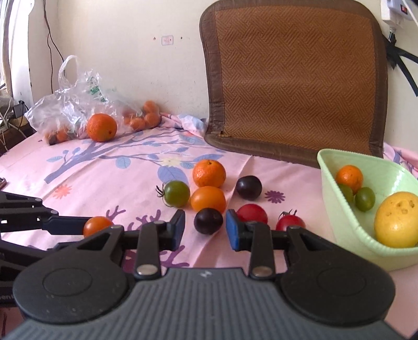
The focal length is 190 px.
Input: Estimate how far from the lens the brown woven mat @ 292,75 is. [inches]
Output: Somewhere near 12.4in.
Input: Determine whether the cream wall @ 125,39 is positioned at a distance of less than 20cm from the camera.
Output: No.
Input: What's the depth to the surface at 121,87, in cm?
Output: 51.0cm.
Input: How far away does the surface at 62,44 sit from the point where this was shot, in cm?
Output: Roughly 51.4cm from the viewpoint.
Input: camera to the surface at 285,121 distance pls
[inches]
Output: The camera is 14.4in from the surface at 285,121.
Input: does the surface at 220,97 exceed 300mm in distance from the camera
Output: Yes.
